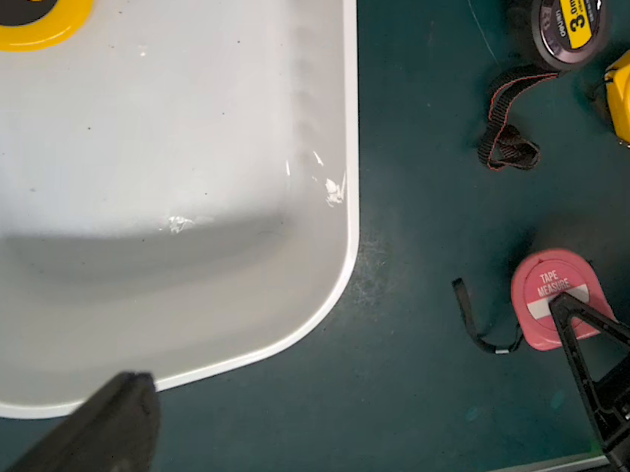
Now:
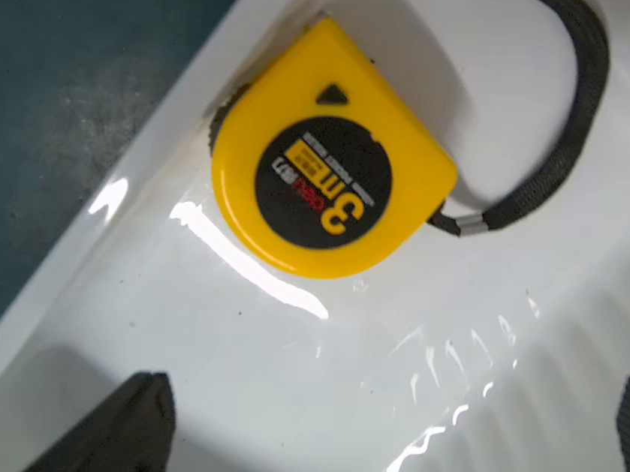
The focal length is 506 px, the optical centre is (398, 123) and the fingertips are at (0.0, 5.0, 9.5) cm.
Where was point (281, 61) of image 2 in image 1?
out of view
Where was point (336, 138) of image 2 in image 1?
out of view
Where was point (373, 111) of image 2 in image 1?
out of view
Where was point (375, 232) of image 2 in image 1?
out of view
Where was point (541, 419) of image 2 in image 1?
[330, 35]
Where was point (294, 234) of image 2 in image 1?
[18, 18]
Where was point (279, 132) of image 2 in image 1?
out of view
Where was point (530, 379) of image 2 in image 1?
[301, 17]
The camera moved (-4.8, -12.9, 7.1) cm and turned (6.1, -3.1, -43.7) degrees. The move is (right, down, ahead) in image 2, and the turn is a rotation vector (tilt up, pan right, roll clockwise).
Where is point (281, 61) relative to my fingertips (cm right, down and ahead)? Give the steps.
In image 1: out of view, so can't triangulate
Estimated depth ≈ 12.1 cm
Right of the camera = (x − centre x) × depth / focal length = (281 − 398) × 12.1 / 506 = -2.8 cm
Down from the camera = (y − centre y) × depth / focal length = (61 − 123) × 12.1 / 506 = -1.5 cm
Offset = (right, down, depth) − fingertips = (-2.8, -1.5, 12.1) − (0.0, 5.0, 9.5) = (-2.8, -6.5, 2.6) cm
Between the fingers? no
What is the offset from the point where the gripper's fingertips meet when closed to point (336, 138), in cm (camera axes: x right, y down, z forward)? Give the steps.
In image 1: out of view, so can't triangulate
Estimated depth ≈ 12.7 cm
Right of the camera = (x − centre x) × depth / focal length = (336 − 398) × 12.7 / 506 = -1.6 cm
Down from the camera = (y − centre y) × depth / focal length = (138 − 123) × 12.7 / 506 = 0.4 cm
Offset = (right, down, depth) − fingertips = (-1.6, 0.4, 12.7) − (0.0, 5.0, 9.5) = (-1.6, -4.6, 3.2) cm
Between the fingers? no
